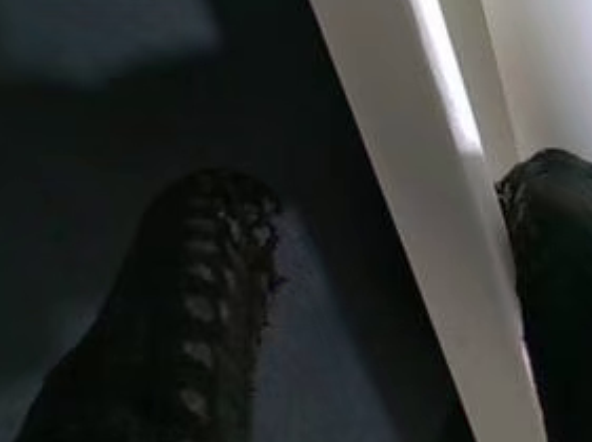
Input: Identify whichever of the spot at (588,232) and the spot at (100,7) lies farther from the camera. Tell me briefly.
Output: Probably the spot at (100,7).
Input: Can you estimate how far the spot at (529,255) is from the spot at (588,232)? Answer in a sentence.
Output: I get 0.9 centimeters.
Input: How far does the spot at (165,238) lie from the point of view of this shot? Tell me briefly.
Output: Close to 7.8 centimeters.
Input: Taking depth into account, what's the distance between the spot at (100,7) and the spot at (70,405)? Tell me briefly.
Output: Roughly 6.8 centimeters.
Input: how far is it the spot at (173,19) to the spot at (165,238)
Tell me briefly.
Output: Just about 5.2 centimeters.
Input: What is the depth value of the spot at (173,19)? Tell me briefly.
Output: 12.0 centimeters, roughly.
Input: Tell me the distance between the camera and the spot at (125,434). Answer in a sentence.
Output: That's 6.2 centimeters.
